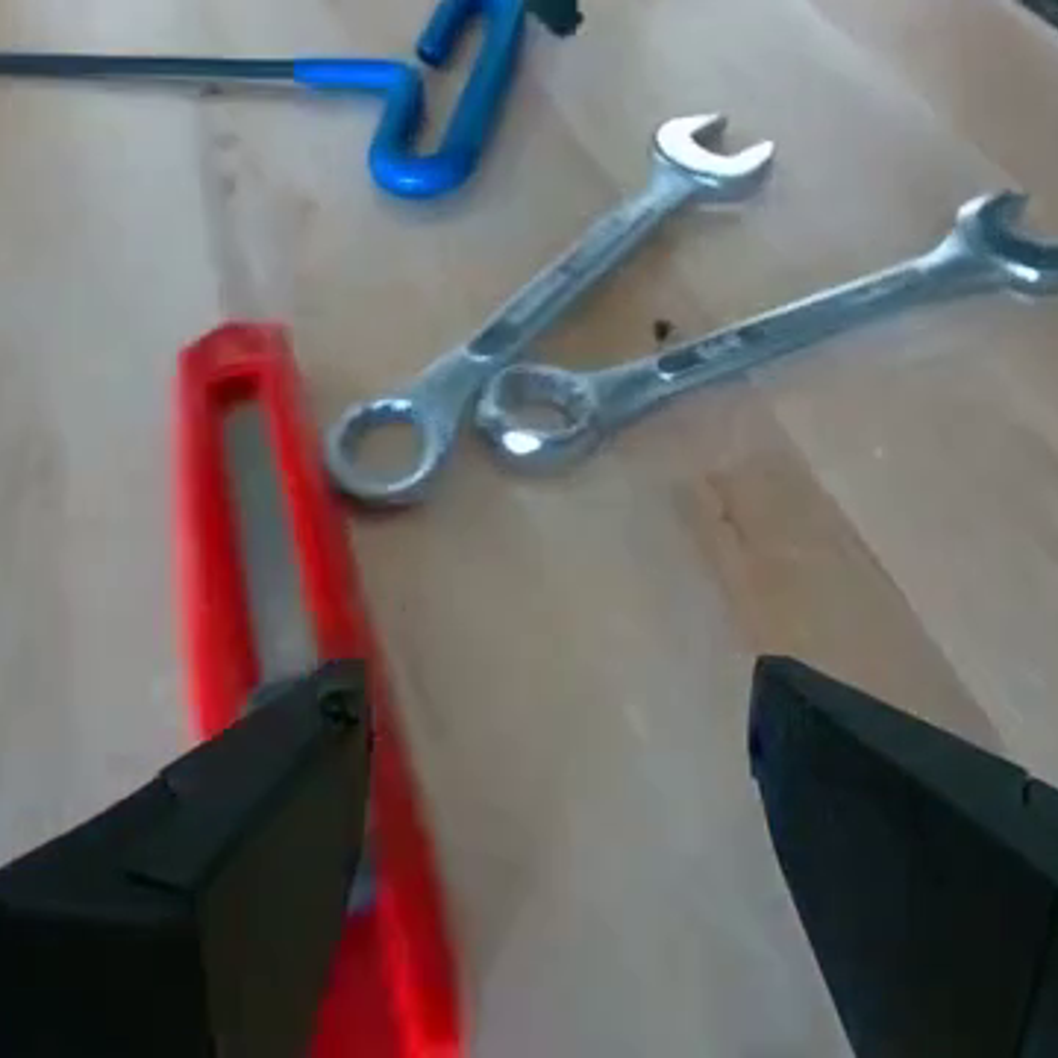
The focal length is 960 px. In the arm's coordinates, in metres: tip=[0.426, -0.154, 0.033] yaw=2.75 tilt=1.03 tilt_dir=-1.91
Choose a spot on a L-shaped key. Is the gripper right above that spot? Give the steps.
L-shaped key: pixel (177, 69)
Where the gripper would land: (580, 832)
Offset right in the picture ≈ -0.104 m
Offset up in the picture ≈ 0.223 m
Picture right, in the arm's axes = (cos(yaw), sin(yaw)) = (cos(2.75), sin(2.75)) = (-0.924, 0.382)
Picture up, in the arm's axes = (-sin(yaw), cos(yaw)) = (-0.382, -0.924)
Move = offset right * picture right + offset up * picture up = -0.104 * (-0.924, 0.382) + 0.223 * (-0.382, -0.924) = (0.011, -0.246) m
Goal = tip + move = (0.426, -0.154) + (0.011, -0.246) = (0.437, -0.400) m
Length of the move = sqrt(0.011^2 + (-0.246)^2) = 0.246 m
Lined up (within 0.02 m)? 0.246 >= 0.02, so no
